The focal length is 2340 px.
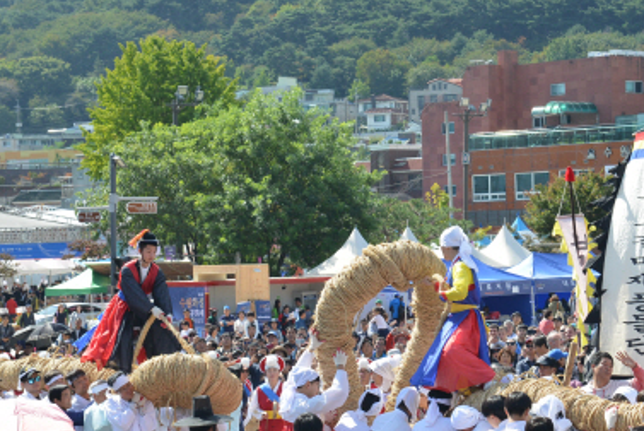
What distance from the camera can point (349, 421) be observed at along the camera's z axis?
16.6 meters

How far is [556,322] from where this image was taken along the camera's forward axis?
43101 millimetres

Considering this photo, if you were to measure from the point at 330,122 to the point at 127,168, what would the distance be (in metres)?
7.08

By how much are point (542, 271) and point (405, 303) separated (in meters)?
3.92

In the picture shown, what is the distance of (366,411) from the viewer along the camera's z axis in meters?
16.8

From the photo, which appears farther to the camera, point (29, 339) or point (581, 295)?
point (29, 339)

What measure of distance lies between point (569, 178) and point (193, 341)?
6298 mm

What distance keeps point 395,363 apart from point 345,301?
112 cm

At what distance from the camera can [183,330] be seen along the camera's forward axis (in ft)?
136

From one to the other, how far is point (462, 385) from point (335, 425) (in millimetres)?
1378

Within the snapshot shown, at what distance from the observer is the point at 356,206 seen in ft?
233

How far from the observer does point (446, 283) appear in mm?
19925

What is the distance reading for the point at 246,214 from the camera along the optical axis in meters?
68.9

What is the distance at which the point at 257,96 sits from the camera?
241 feet

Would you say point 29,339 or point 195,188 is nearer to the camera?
point 29,339

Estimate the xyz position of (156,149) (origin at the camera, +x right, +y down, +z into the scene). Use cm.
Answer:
(-529, -210, 7495)

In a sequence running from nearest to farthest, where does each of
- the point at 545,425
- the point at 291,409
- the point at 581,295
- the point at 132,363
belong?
the point at 545,425 < the point at 291,409 < the point at 132,363 < the point at 581,295

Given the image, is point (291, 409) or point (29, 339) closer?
point (291, 409)

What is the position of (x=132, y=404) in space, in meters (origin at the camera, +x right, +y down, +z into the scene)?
(-1.54, 1.54, 19.06)

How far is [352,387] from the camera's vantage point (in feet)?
67.1

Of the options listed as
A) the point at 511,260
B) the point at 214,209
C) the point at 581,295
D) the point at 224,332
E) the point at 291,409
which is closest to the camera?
the point at 291,409

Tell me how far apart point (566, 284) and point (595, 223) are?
30562 mm

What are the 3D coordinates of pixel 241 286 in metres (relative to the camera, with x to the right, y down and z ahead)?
(-1.70, 1.51, 49.72)
